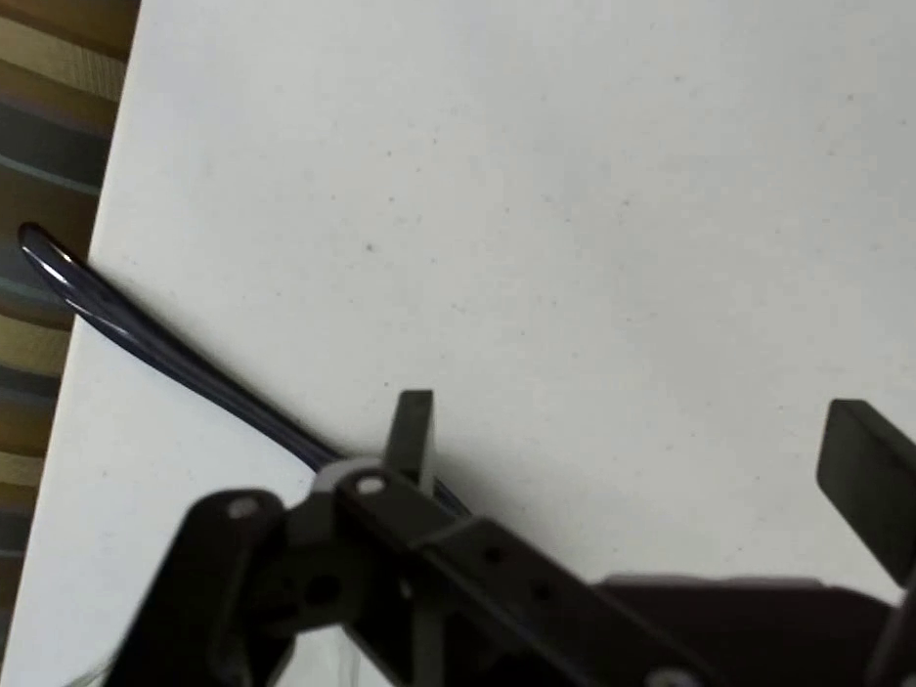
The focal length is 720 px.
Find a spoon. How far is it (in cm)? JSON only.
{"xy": [202, 374], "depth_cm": 26.7}
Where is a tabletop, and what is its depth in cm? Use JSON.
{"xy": [608, 228], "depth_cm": 23.4}
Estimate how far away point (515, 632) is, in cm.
7.9
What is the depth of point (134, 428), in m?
0.283
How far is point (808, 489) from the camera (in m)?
0.239
